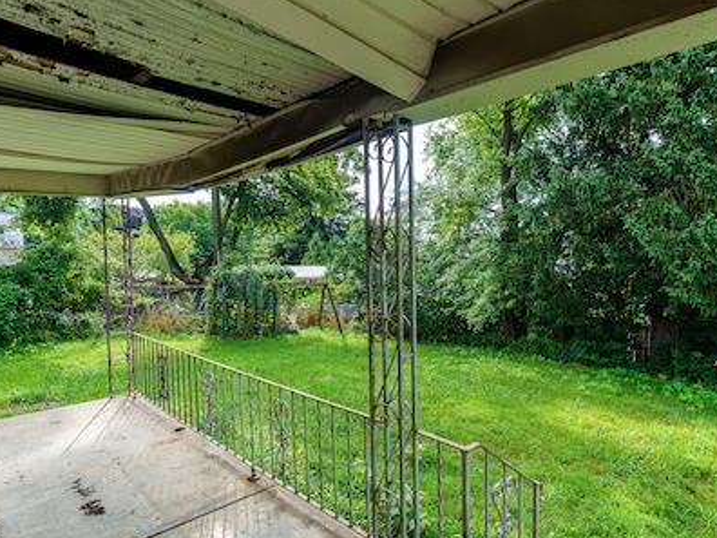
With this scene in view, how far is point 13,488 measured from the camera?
3.46 meters

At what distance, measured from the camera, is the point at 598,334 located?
296 inches

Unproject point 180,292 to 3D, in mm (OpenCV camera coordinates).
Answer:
(-4044, 584, 11225)

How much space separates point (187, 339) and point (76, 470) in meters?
5.89

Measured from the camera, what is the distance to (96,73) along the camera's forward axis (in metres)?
2.13

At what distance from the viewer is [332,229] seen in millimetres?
20959

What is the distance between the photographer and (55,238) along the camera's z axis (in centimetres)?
1022

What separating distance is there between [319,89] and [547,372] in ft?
19.3

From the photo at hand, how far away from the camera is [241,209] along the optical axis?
10.6 meters

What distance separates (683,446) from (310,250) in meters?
17.9

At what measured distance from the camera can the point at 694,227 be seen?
5.72m

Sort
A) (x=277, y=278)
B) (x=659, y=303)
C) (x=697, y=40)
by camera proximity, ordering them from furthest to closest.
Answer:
(x=277, y=278), (x=659, y=303), (x=697, y=40)

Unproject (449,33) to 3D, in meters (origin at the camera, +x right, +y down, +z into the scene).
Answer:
(0.35, -0.87, 1.78)

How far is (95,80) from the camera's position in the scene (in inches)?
87.2

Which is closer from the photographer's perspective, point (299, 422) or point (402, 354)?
point (402, 354)

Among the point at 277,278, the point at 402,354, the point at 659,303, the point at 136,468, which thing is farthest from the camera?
the point at 277,278

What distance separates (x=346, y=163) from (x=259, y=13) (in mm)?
10375

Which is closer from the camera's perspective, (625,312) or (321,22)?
(321,22)

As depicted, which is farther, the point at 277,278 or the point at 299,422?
the point at 277,278

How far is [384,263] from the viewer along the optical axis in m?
2.32

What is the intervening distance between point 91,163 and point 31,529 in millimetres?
2705

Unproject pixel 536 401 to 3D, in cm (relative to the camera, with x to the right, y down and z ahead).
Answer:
(219, 162, 551)

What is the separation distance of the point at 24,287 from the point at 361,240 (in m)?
6.72
